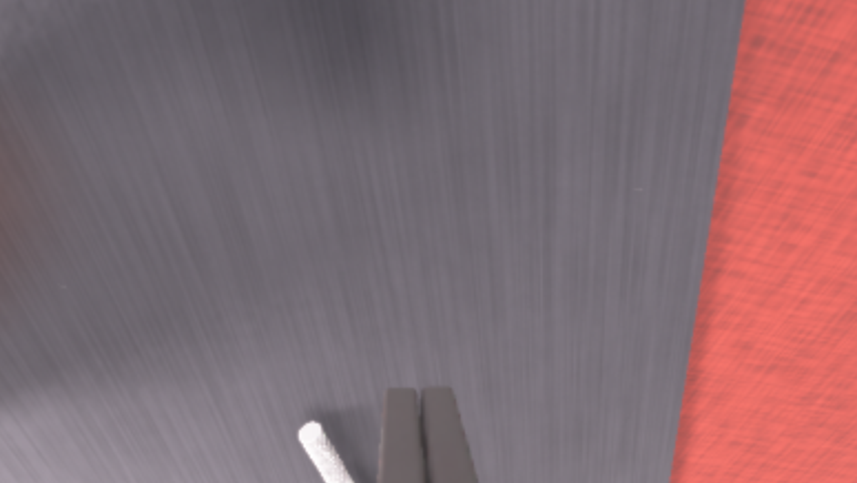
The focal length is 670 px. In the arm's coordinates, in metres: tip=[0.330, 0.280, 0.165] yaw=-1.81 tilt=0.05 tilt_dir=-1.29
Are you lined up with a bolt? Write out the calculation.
Bolt: pixel (339, 481)
Spot straight below the gripper: (384, 203)
Gap right in the picture ≈ -0.014 m
Gap up in the picture ≈ -0.106 m
Picture right, in the arm's axes = (cos(yaw), sin(yaw)) = (cos(-1.81), sin(-1.81)) = (-0.237, -0.972)
Picture up, in the arm's axes = (-sin(yaw), cos(yaw)) = (0.972, -0.237)
Move = gap right · picture right + gap up · picture up = -0.014 · (-0.237, -0.972) + (-0.106) · (0.972, -0.237) = (-0.100, 0.039) m
Goal = tip + move = (0.330, 0.280) + (-0.100, 0.039) = (0.230, 0.319) m
Distance to move = √((-0.100)² + 0.039²) = 0.107 m
Lined up (within 0.02 m)? 0.107 ≥ 0.02, so no
